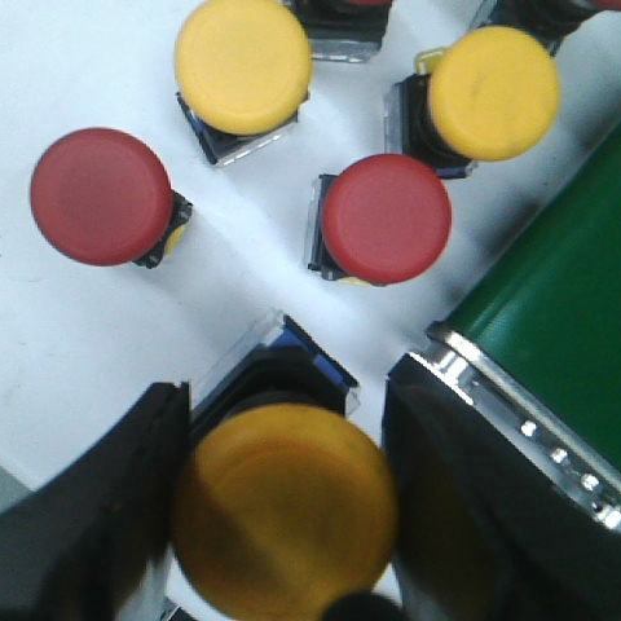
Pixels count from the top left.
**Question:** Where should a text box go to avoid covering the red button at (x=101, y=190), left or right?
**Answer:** right

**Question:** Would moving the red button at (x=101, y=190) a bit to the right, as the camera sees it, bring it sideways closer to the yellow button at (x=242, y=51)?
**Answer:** yes

